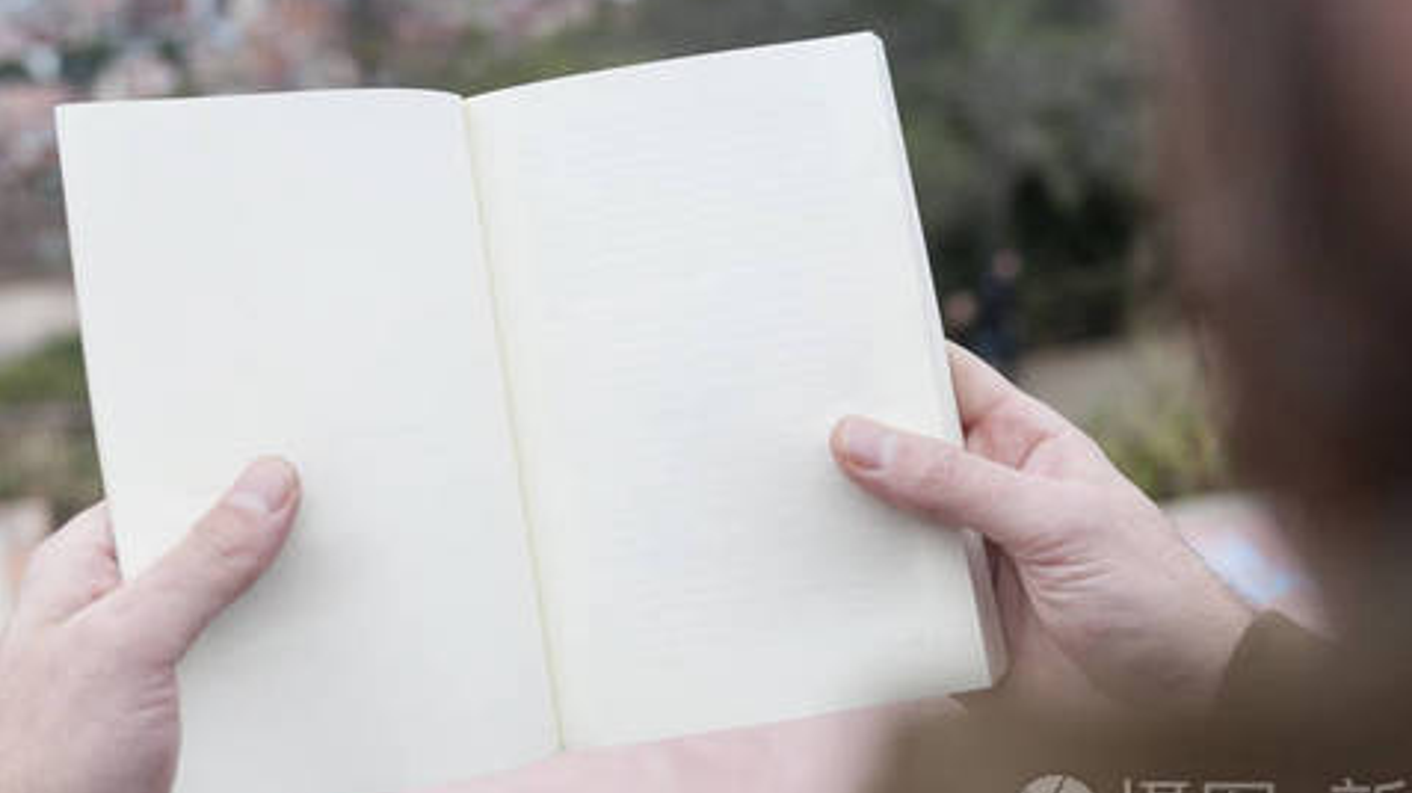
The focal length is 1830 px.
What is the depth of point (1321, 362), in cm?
25.9
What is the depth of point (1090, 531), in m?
0.54
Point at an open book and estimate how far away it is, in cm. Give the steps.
Location: (519, 409)
Edges: (93, 400), (954, 418)
Apparent span = √((954 − 93)² + (418 − 400)²) = 861 px
Real span ≈ 25.0 cm
Depth = focal length × real span ÷ apparent span = 1830 × 25.0 ÷ 861 = 53.1 cm
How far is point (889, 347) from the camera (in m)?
0.54
